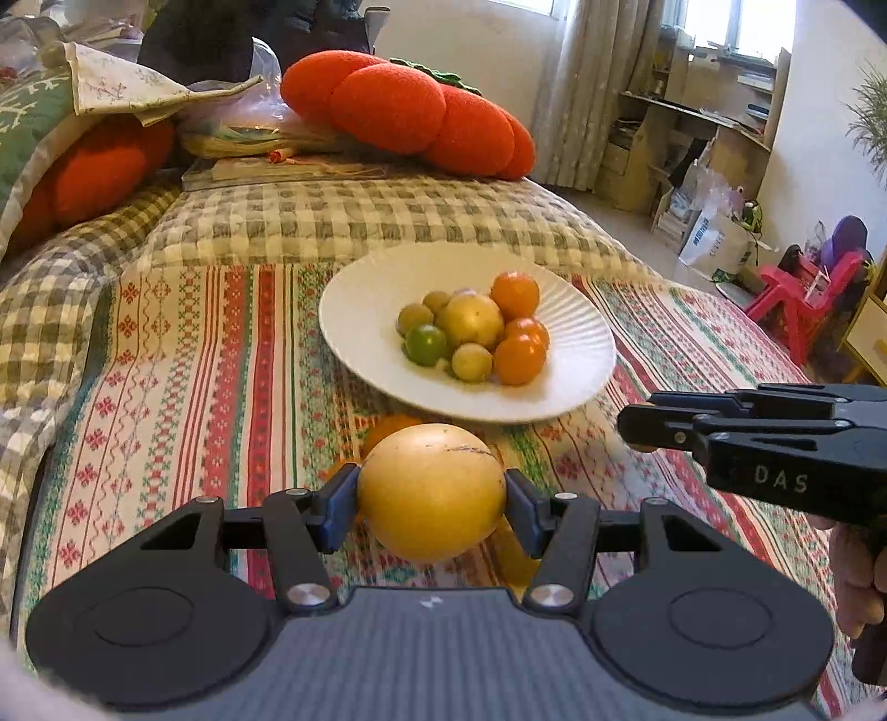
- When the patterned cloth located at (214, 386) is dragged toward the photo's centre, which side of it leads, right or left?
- right
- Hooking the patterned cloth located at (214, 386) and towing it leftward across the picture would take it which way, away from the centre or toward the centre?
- away from the centre
